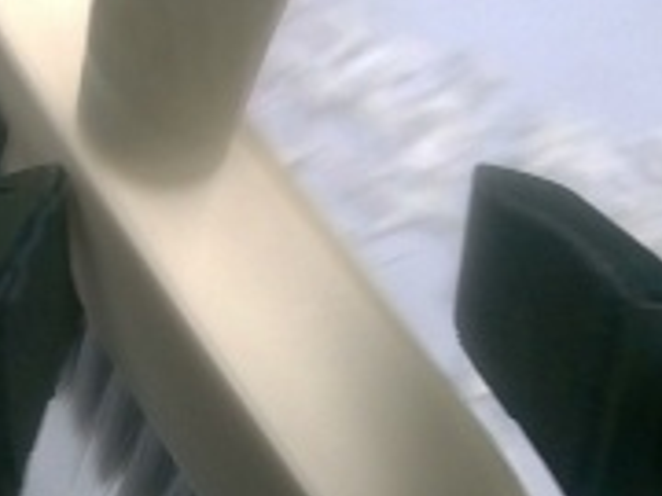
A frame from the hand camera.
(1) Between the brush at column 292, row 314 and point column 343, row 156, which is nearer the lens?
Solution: brush at column 292, row 314
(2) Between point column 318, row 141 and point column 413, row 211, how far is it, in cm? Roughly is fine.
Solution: 4
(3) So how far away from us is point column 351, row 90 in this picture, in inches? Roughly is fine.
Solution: 13
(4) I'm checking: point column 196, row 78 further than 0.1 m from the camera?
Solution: no
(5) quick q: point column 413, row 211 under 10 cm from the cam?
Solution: no
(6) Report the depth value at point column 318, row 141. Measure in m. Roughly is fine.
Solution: 0.31
